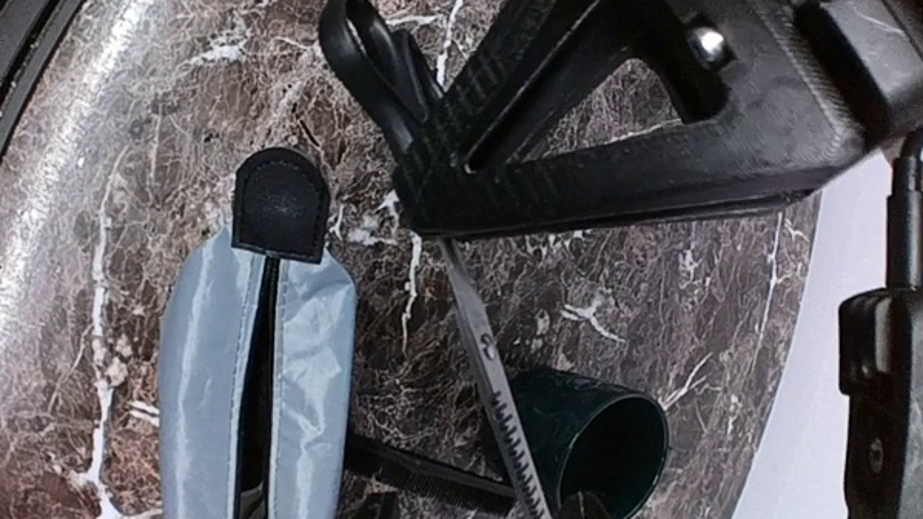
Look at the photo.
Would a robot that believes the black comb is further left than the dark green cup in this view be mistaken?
No.

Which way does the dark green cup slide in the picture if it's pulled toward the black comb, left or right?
Left.

